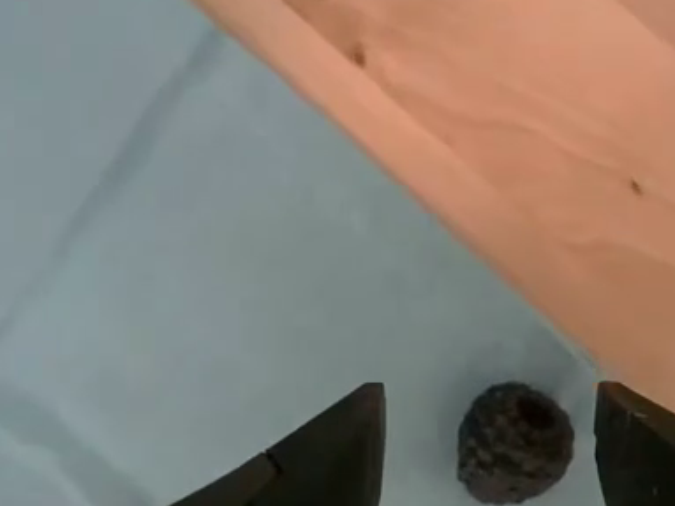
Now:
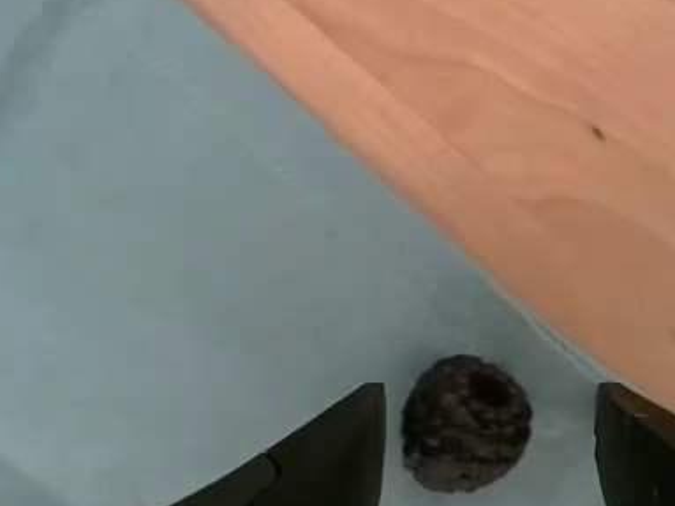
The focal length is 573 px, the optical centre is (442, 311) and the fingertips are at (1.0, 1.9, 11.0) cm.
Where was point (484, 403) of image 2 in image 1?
[531, 425]
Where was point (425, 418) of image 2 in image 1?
[479, 437]
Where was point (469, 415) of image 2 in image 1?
[517, 435]
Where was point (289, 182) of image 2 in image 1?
[360, 227]
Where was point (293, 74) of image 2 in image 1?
[369, 136]
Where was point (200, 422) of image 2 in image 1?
[275, 434]
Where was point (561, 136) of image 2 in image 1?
[602, 189]
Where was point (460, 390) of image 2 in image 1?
[510, 413]
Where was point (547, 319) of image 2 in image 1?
[590, 352]
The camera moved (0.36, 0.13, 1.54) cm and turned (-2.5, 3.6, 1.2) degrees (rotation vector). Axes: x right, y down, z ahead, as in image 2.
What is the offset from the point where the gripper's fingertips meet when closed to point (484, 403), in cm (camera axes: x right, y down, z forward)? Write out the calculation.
In image 1: (531, 425)
Lens distortion: small
Corrected for the turn = (531, 425) rotated by (2.5, -3.6, -1.2) degrees = (496, 397)
Disparity in x = 496 - 484 = 12 px
Pixels from centre = 496 - 442 = 54 px
Depth = (focal length * move right - pixels from centre * move ahead) / disparity = (573 * 0.36 - 54 * 1.54) / 12 = (206.28 - 83.16) / 12 = 123.12 / 12 = 10.3 cm
Right of the camera = (x - centre x) * depth / focal length = (484 - 442) * 10.3 / 573 = 0.8 cm
Down from the camera = (y - centre y) * depth / focal length = (403 - 311) * 10.3 / 573 = 1.7 cm
Offset = (right, down, depth) - fingertips = (0.8, 1.7, 10.3) - (1.0, 1.9, 11.0) = (-0.2, -0.2, -0.7) cm
Between the fingers? yes
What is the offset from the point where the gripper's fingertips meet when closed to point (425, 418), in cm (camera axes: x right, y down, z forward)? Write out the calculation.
In image 1: (479, 437)
Lens distortion: small
Corrected for the turn = (479, 437) rotated by (2.5, -3.6, -1.2) degrees = (445, 410)
Disparity in x = 445 - 425 = 20 px
Pixels from centre = 445 - 442 = 3 px
Depth = (focal length * move right - pixels from centre * move ahead) / disparity = (573 * 0.36 - 3 * 1.54) / 20 = (206.28 - 4.62) / 20 = 201.66 / 20 = 10.1 cm
Right of the camera = (x - centre x) * depth / focal length = (425 - 442) * 10.1 / 573 = -0.3 cm
Down from the camera = (y - centre y) * depth / focal length = (418 - 311) * 10.1 / 573 = 1.9 cm
Offset = (right, down, depth) - fingertips = (-0.3, 1.9, 10.1) - (1.0, 1.9, 11.0) = (-1.3, 0.0, -0.9) cm
Between the fingers? yes
